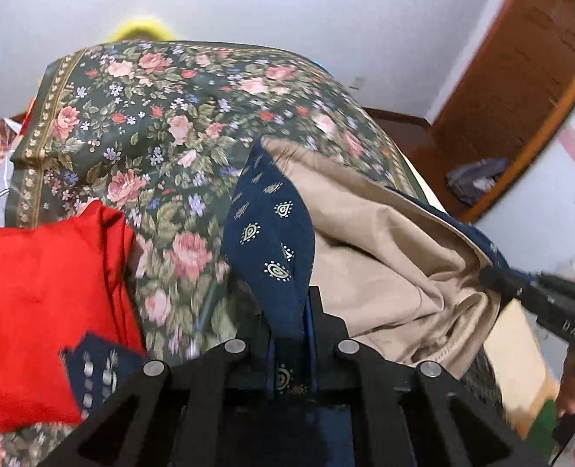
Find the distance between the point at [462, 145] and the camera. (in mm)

1594 millimeters

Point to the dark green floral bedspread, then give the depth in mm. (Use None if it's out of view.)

[171, 132], 369 millimeters

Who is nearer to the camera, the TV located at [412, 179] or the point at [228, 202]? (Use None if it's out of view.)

None

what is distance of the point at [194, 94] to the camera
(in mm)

403 millimeters

